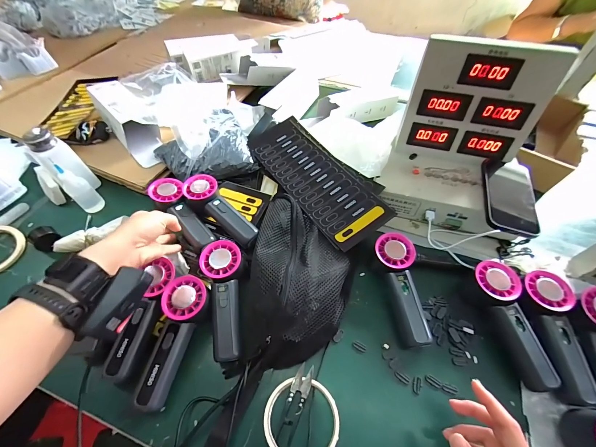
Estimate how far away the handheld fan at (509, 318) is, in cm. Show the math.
Edge pixels: (476, 265), (560, 386)
Actual span ≈ 19.9 cm
Span in the image = √((560 − 476)² + (386 − 265)²) = 147 px
Focal length ≈ 270 px
Distance from the camera = focal length × actual span ÷ span in the image = 270 × 19.9 ÷ 147 = 36.6 cm
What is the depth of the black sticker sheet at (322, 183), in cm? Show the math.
Edge pixels: (272, 125), (373, 231)
Actual span ≈ 26.8 cm
Span in the image = √((373 − 272)² + (231 − 125)²) = 146 px
Distance from the camera = focal length × actual span ÷ span in the image = 270 × 26.8 ÷ 146 = 49.6 cm
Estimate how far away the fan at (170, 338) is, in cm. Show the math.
Edge pixels: (192, 275), (153, 412)
Actual span ≈ 18.1 cm
Span in the image = √((192 − 153)² + (412 − 275)²) = 142 px
Distance from the camera = focal length × actual span ÷ span in the image = 270 × 18.1 ÷ 142 = 34.4 cm
